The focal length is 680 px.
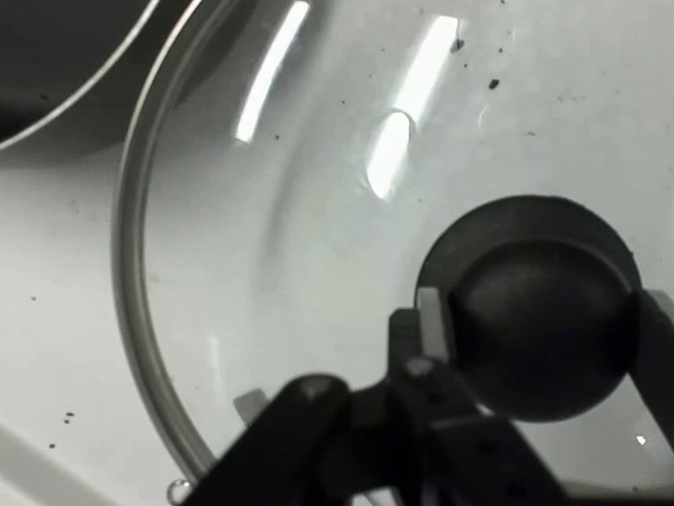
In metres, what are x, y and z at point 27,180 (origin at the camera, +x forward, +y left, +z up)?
(0.350, 0.149, 0.035)

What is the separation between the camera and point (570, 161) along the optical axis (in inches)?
11.34

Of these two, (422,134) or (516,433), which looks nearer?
(516,433)

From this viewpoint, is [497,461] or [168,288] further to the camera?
[168,288]

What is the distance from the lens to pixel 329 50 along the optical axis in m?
0.305

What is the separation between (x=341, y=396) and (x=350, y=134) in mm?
207

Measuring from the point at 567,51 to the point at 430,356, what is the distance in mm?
201

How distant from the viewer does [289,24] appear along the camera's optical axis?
30.7 centimetres

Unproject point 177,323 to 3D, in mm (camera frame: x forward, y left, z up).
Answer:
(344, 77, -35)

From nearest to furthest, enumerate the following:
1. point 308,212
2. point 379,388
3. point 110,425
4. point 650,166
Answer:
point 379,388 → point 650,166 → point 308,212 → point 110,425

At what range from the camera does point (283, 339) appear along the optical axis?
0.333m

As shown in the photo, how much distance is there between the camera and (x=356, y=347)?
325mm

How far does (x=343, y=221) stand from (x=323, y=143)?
3.7 cm

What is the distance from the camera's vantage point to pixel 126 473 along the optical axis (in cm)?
36.5

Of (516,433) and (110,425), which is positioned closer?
(516,433)

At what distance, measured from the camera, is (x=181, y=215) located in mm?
335

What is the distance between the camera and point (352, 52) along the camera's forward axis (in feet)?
0.992

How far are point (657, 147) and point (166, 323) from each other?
0.244 metres

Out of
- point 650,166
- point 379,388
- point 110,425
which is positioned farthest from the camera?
point 110,425

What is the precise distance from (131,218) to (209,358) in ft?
0.406

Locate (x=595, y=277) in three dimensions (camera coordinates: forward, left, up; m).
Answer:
(0.154, -0.061, -0.006)

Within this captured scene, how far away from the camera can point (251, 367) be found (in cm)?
33.9

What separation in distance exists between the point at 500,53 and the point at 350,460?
22.2cm
